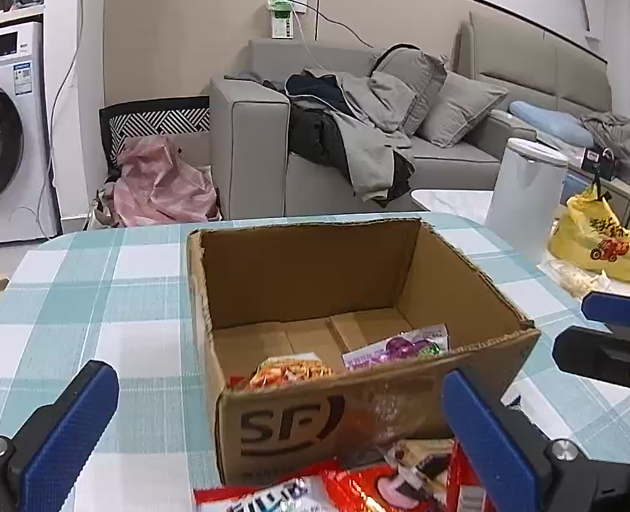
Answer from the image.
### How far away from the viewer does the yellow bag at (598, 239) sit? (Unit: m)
about 0.852 m

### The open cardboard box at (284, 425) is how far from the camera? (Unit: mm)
about 220 mm

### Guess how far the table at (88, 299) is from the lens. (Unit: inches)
about 17.0 in

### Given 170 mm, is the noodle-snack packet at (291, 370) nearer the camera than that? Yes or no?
no

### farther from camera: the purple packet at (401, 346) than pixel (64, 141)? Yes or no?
no

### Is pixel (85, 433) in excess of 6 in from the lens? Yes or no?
no

